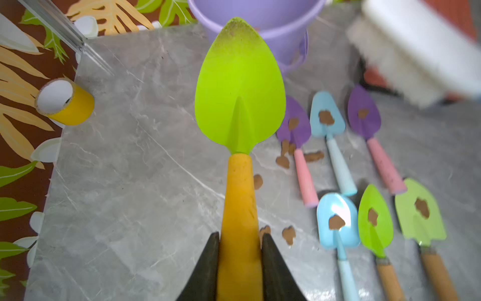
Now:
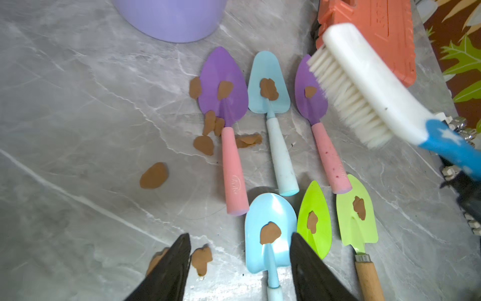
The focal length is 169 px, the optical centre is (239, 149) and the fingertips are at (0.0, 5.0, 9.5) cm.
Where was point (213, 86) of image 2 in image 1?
[285, 123]
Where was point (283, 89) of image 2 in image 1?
[337, 115]
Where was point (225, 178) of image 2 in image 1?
[300, 183]
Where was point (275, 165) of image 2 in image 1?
[336, 173]
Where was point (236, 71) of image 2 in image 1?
[299, 110]
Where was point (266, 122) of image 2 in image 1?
[326, 142]
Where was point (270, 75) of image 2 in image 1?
[326, 106]
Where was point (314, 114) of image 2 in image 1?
[368, 130]
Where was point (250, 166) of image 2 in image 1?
[316, 175]
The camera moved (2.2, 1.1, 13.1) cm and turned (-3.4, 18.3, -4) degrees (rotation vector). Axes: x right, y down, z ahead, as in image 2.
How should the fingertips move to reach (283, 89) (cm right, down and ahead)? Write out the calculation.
Match in image 1: (337, 115)
Lens distortion: small
Corrected for the turn = (337, 115) rotated by (3.4, -18.3, 4) degrees = (277, 114)
Disparity in y = 114 − 89 = 25 px
Pixels from centre = 114 − 149 = -35 px
Depth = (focal length × move down − pixels from centre × move ahead) ÷ disparity = (169 × 1.1 − (-35) × 13.1) ÷ 25 = (185.9 − (-458.5)) ÷ 25 = 644.4 ÷ 25 = 25.8 cm
Right of the camera ≈ 6.7 cm
Down from the camera ≈ -8.5 cm
Offset = (right, down, depth) − fingertips = (6.7, -8.5, 25.8) − (0.0, 5.0, 9.5) = (6.7, -13.5, 16.3) cm
Between the fingers? no
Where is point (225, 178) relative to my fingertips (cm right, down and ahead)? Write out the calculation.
Match in image 1: (300, 183)
Lens distortion: small, but non-square pixels can throw off triangulation
Depth ≈ 19.6 cm
Right of the camera = (x − centre x) × depth ÷ focal length = (225 − 239) × 19.6 ÷ 169 = -1.6 cm
Down from the camera = (y − centre y) × depth ÷ focal length = (178 − 149) × 19.6 ÷ 169 = 3.4 cm
Offset = (right, down, depth) − fingertips = (-1.6, 3.4, 19.6) − (0.0, 5.0, 9.5) = (-1.6, -1.6, 10.1) cm
Between the fingers? no
